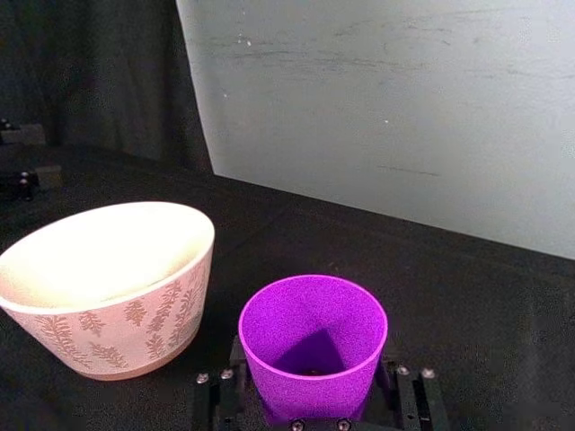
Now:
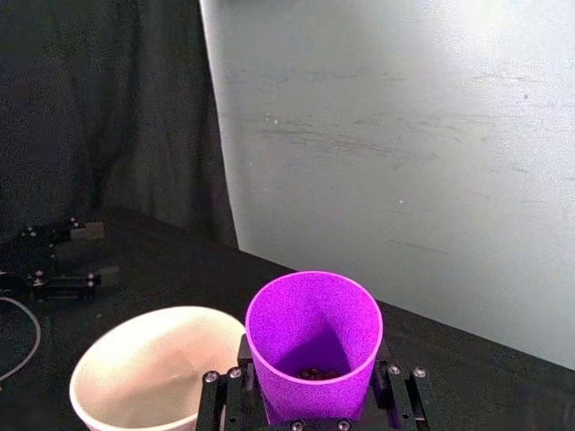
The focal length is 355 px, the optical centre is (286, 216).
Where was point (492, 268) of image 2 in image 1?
[483, 186]
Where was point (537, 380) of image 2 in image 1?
[538, 271]
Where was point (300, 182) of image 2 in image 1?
[279, 111]
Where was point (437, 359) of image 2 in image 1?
[431, 259]
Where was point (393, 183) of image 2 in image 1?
[378, 101]
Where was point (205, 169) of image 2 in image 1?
[174, 101]
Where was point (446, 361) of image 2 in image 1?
[440, 260]
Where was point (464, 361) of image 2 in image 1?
[460, 259]
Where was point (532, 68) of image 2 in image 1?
out of view
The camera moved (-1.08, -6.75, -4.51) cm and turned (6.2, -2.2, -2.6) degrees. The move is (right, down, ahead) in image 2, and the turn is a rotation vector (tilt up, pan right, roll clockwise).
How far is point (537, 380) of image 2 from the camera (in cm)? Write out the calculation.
Same point in image 1: (538, 271)
Lens distortion: small
Without the rotation = (538, 271) rotated by (-6.2, 2.2, 2.6) degrees = (562, 326)
Parallax in y = 326 − 380 = -54 px
Pixels from centre = 326 − 216 = 110 px
Depth = (focal length × move down − pixels from centre × move ahead) / parallax = (355 × (-6.75) − 110 × (-4.51)) / (-54) = (-2396.25 − (-496.1)) / (-54) = -1900.15 / (-54) = 35.2 cm
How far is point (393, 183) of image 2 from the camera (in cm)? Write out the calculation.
Same point in image 1: (378, 101)
Lens distortion: small
Without the rotation = (378, 101) rotated by (-6.2, 2.2, 2.6) degrees = (394, 146)
Parallax in y = 146 − 183 = -37 px
Pixels from centre = 146 − 216 = -70 px
Depth = (focal length × move down − pixels from centre × move ahead) / parallax = (355 × (-6.75) − (-70) × (-4.51)) / (-37) = (-2396.25 − 315.7) / (-37) = -2711.95 / (-37) = 73.3 cm
